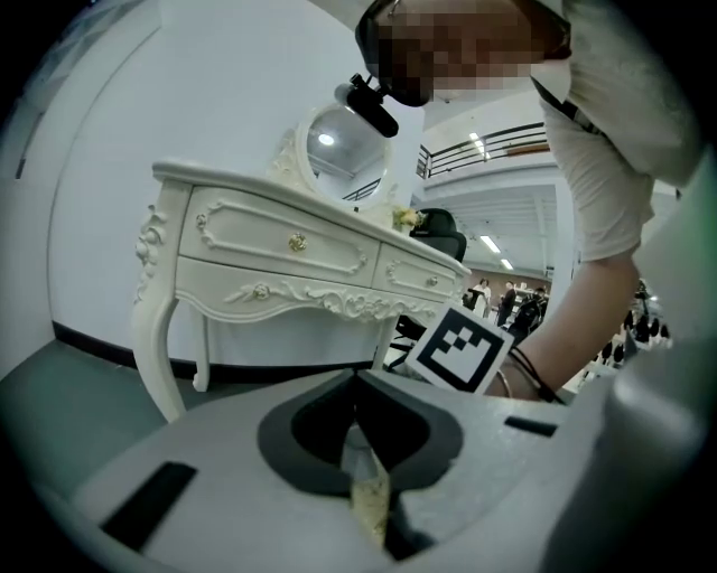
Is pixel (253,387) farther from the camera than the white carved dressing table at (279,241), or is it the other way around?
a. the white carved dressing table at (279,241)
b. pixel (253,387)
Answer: b.
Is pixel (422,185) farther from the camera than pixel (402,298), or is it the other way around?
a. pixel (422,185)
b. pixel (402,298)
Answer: a.
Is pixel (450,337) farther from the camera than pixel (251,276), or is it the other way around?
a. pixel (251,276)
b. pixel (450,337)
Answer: a.
